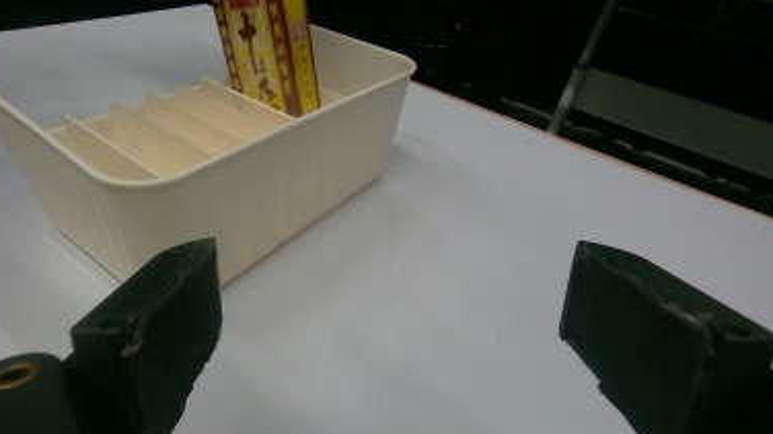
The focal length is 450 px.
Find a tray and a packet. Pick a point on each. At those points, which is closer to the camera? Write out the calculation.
Tray: at (221, 194), depth ~ 20.8 cm
Packet: at (266, 48), depth ~ 27.8 cm
Compare the depths: 20.8 < 27.8
Answer: tray
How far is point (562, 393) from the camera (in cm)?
23.3
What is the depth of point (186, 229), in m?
0.203
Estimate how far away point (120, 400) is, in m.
0.063
